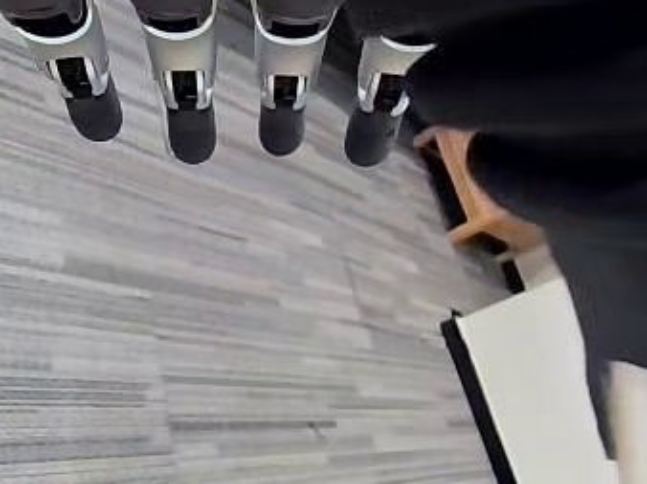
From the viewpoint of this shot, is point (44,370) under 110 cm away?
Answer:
yes
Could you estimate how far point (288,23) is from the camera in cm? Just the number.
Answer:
14.9
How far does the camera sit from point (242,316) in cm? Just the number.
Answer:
102.1
